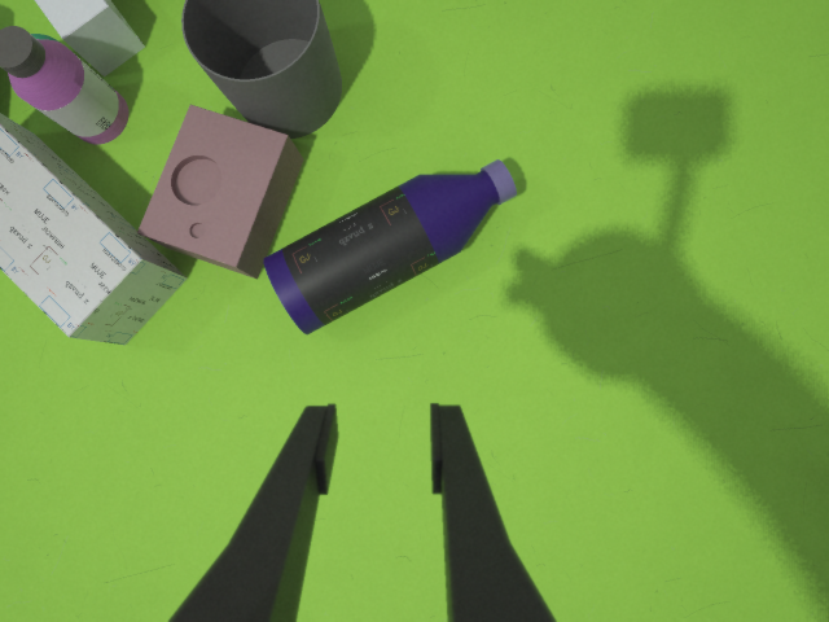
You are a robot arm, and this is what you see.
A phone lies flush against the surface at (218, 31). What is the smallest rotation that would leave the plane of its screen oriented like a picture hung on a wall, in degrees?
2

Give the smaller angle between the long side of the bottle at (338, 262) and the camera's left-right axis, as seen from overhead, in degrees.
28

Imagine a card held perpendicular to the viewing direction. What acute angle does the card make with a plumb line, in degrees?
81

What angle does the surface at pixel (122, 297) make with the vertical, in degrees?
0

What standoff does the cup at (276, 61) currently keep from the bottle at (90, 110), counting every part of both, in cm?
9

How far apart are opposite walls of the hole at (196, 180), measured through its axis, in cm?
4

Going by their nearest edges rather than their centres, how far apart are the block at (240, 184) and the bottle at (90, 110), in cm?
7

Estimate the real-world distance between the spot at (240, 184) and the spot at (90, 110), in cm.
14

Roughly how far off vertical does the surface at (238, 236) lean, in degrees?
89

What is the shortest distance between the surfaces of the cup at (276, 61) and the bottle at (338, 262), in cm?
9

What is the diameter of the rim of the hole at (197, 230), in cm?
1

